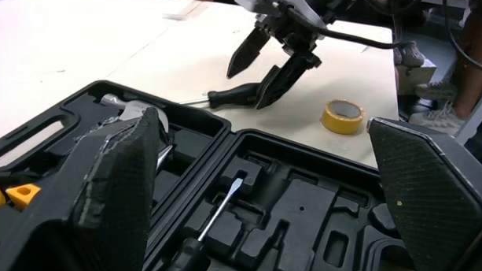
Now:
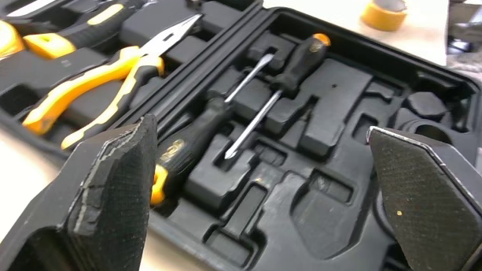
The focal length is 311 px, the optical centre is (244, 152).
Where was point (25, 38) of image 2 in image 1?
[6, 191]
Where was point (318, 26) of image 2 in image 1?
[282, 144]
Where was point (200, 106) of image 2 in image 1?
[175, 245]
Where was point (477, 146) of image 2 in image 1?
hidden
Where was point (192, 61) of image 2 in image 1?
[166, 198]
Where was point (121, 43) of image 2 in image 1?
hidden
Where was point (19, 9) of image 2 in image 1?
[1, 159]
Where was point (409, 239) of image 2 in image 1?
on the gripper
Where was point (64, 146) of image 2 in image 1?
out of view
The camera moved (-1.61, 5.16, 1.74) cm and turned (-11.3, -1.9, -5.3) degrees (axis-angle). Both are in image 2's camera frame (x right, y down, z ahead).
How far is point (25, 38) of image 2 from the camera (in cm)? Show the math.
In image 1: (6, 191)
Lens distortion: small
With the camera's turn undone = (6, 191) rotated by (11.3, 1.9, 5.3) degrees = (22, 108)
Disparity in y = 108 - 38 = 70 px
Pixels from centre = 108 - 152 = -44 px
Depth = (focal length × move down - pixels from centre × move ahead) / disparity = (311 × 5.16 - (-44) × 1.74) / 70 = (1604.76 - (-76.56)) / 70 = 1681.32 / 70 = 24.0 cm
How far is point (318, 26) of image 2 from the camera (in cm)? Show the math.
In image 1: (282, 144)
Lens distortion: small
With the camera's turn undone = (282, 144) rotated by (11.3, 1.9, 5.3) degrees = (297, 86)
Disparity in y = 86 - 26 = 60 px
Pixels from centre = 86 - 152 = -66 px
Depth = (focal length × move down - pixels from centre × move ahead) / disparity = (311 × 5.16 - (-66) × 1.74) / 60 = (1604.76 - (-114.84)) / 60 = 1719.6 / 60 = 28.7 cm
